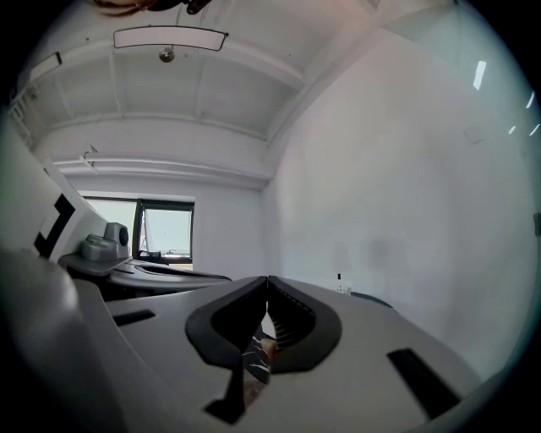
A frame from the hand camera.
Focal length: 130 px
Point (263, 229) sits 1.99 m from the camera.
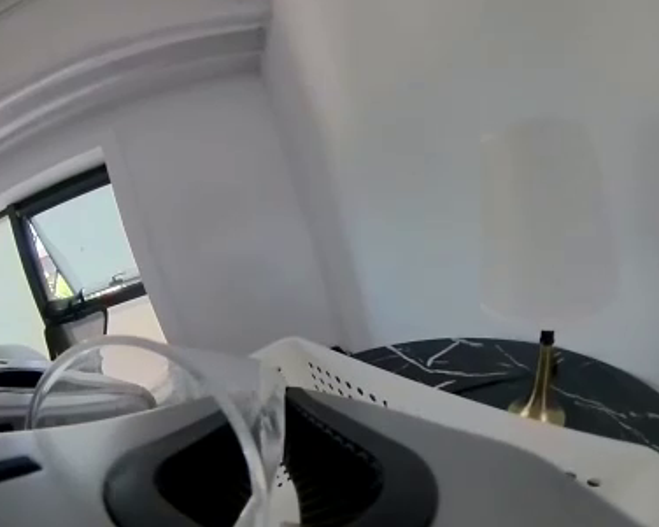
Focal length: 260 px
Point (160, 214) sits 1.26 m from the camera.
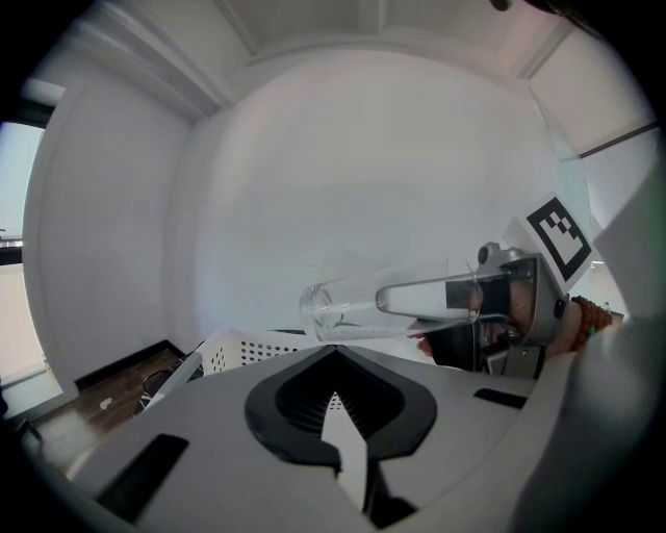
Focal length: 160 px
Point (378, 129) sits 0.57 m from the camera.
